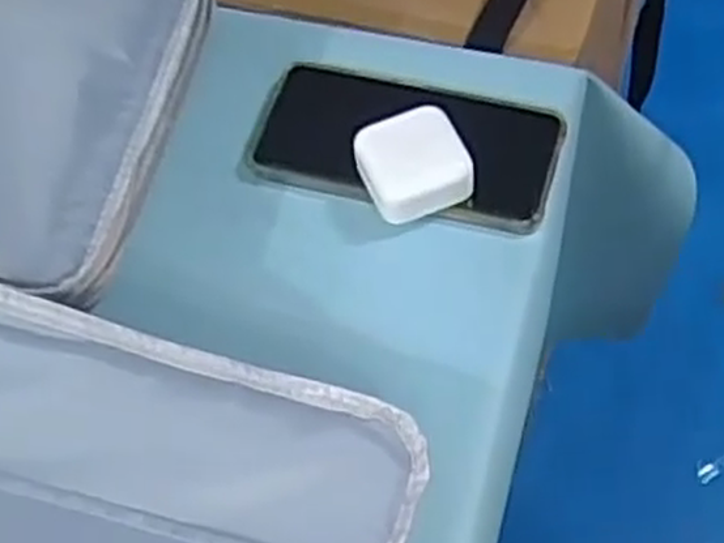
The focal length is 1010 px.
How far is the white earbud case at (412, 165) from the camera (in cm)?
53.5
